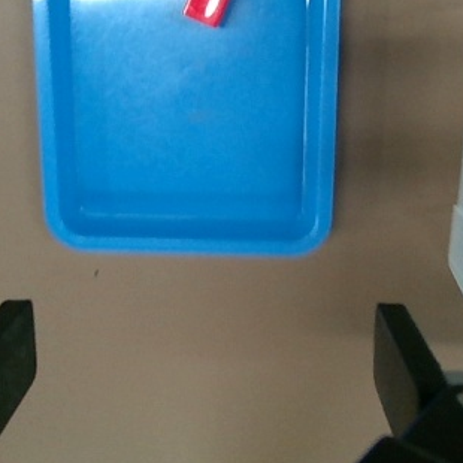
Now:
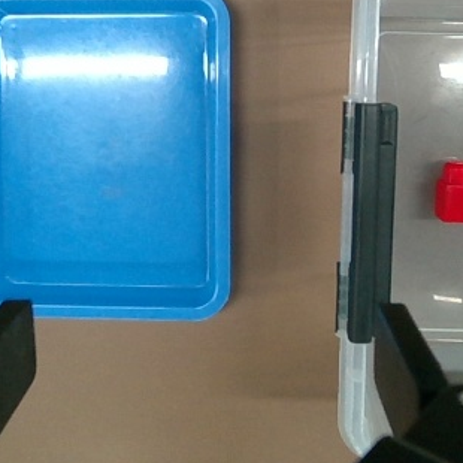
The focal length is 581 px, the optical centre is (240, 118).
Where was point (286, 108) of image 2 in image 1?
[397, 23]
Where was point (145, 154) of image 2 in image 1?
[236, 74]
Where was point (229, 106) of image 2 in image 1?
[338, 19]
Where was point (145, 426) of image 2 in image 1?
[230, 364]
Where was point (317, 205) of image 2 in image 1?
[427, 132]
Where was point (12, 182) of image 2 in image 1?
[85, 105]
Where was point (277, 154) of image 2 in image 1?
[384, 75]
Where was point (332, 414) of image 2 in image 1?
hidden
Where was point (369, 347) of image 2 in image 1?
out of view
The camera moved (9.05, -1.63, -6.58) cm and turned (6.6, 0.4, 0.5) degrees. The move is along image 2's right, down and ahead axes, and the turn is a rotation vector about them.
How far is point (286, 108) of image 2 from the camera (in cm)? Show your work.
Same point in image 1: (397, 23)
Lens distortion: small
Without the rotation = (397, 23) rotated by (-6.6, -0.4, -0.5) degrees = (390, 90)
Shift in x = 390 − 286 = 104 px
Pixels from centre = 390 − 240 = 150 px
Depth = (focal length × move right − pixels from centre × move ahead) / shift = (581 × 9.05 − 150 × (-6.58)) / 104 = (5258.05 − (-987)) / 104 = 6245.05 / 104 = 60.0 cm
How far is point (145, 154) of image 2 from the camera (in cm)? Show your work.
Same point in image 1: (236, 74)
Lens distortion: small
Without the rotation = (236, 74) rotated by (-6.6, -0.4, -0.5) degrees = (232, 141)
Shift in x = 232 − 145 = 87 px
Pixels from centre = 232 − 240 = -8 px
Depth = (focal length × move right − pixels from centre × move ahead) / shift = (581 × 9.05 − (-8) × (-6.58)) / 87 = (5258.05 − 52.64) / 87 = 5205.41 / 87 = 59.8 cm
